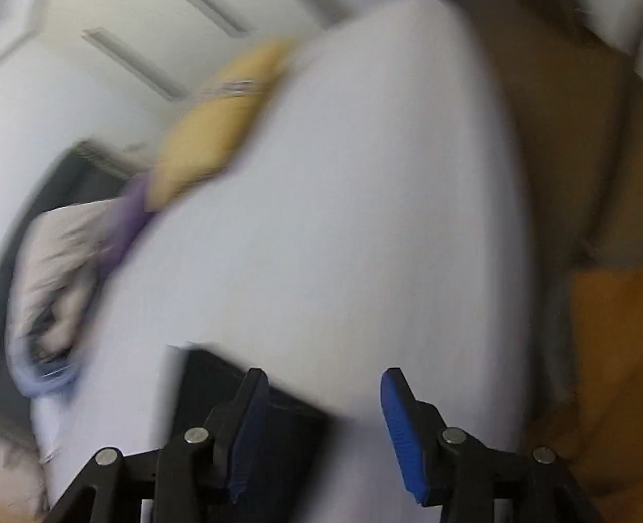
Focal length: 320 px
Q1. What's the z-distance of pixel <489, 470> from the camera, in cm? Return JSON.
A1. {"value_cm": 6}

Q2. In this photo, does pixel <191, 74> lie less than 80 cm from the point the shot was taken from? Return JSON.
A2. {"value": false}

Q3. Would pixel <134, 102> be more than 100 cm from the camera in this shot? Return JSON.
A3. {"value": true}

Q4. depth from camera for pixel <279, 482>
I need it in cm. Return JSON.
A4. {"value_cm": 17}

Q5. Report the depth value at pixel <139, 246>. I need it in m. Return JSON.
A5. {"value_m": 0.87}

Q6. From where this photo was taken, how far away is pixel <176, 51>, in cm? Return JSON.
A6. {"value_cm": 188}

